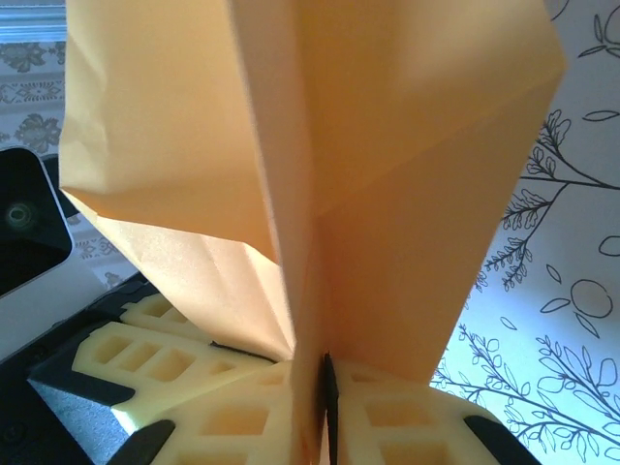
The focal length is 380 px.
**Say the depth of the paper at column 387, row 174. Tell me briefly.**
The camera is separated from the paper at column 387, row 174 by 6.6 centimetres.

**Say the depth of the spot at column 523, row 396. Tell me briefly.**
The camera is separated from the spot at column 523, row 396 by 10.8 centimetres.

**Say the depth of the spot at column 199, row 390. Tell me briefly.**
The camera is separated from the spot at column 199, row 390 by 9.0 centimetres.

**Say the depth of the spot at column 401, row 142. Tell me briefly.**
The camera is separated from the spot at column 401, row 142 by 6.4 centimetres.

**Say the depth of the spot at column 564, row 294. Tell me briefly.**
The camera is separated from the spot at column 564, row 294 by 9.0 centimetres.

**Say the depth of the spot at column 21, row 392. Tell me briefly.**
The camera is separated from the spot at column 21, row 392 by 11.1 centimetres.

